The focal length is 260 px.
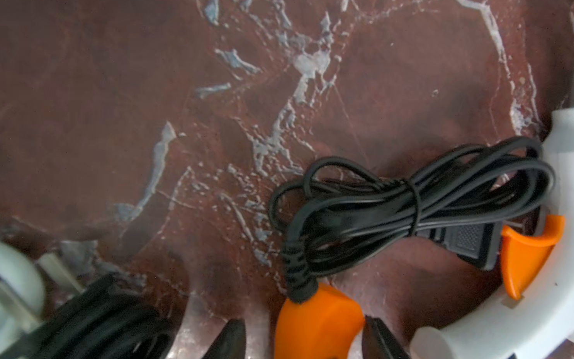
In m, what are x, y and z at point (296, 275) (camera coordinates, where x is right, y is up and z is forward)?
(0.003, -0.031, 0.090)

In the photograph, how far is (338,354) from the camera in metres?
0.093

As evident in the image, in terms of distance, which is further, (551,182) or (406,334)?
(406,334)

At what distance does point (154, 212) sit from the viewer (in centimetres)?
9.9

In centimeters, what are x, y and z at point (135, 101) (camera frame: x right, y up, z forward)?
(-5.3, 2.6, 9.6)

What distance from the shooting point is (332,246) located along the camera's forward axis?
9.9 cm

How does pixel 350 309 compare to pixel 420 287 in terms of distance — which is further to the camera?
pixel 420 287

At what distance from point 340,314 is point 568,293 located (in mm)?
95

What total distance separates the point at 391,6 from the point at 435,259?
4.12 inches

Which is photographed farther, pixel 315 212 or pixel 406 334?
pixel 406 334

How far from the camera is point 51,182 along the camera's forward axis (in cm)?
9.5

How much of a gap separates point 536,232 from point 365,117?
0.319 ft

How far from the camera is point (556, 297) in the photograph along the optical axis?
0.098 meters

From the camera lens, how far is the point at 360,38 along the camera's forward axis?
104 millimetres

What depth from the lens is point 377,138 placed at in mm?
108

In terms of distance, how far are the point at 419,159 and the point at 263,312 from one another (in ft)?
0.296

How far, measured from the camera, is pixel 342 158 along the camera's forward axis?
0.105 m

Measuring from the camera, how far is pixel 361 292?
0.111 m

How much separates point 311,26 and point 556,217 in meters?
0.130

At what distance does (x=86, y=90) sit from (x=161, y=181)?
0.037m

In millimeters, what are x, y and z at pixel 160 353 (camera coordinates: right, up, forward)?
(-45, -59, 96)
